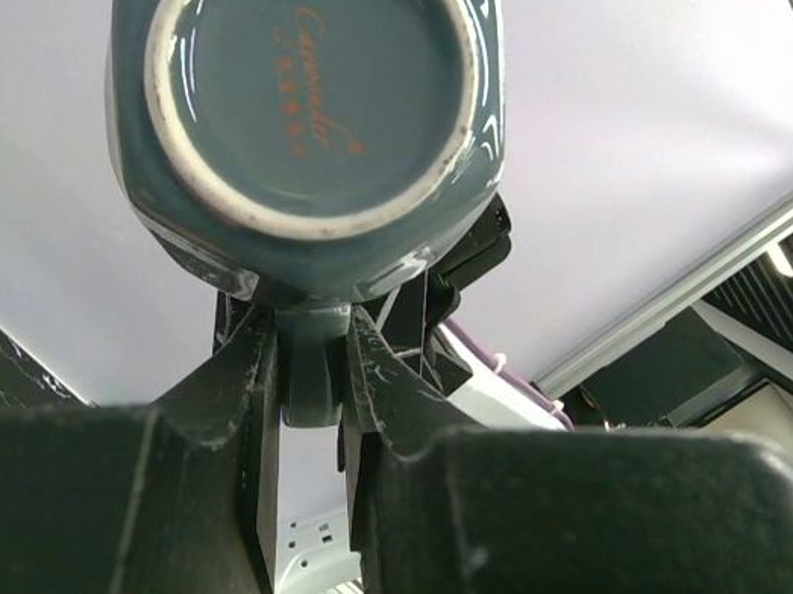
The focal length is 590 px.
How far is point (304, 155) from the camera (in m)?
0.10
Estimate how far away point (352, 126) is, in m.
0.10
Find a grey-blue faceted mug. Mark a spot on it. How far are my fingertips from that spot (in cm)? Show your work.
Where the fingertips would meet: pixel (316, 320), depth ≈ 14.9 cm
Grey-blue faceted mug: pixel (307, 75), depth ≈ 9.5 cm
Ahead = object depth − fingertip depth = 9.5 − 14.9 = -5.4 cm
Right of the fingertips ≈ -0.1 cm
Down from the fingertips ≈ -4.6 cm
Total distance = √(ahead² + right² + down²) = √((-5.4)² + (-0.1)² + (-4.6)²) = 7.1 cm
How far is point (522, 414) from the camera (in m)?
0.42
